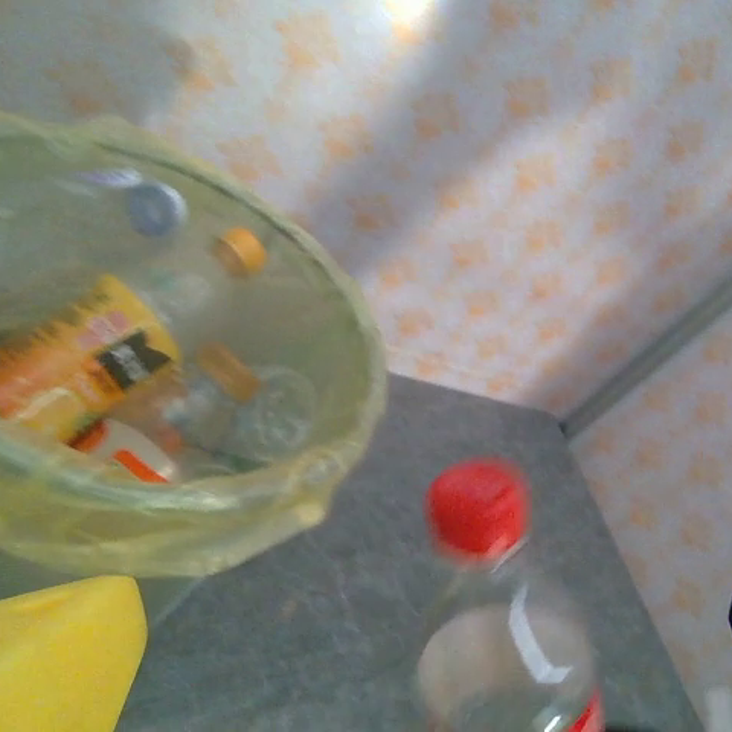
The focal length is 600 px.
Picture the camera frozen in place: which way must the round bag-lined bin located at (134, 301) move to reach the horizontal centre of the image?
right
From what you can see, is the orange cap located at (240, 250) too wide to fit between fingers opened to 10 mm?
yes
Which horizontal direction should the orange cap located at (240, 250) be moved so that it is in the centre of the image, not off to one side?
right
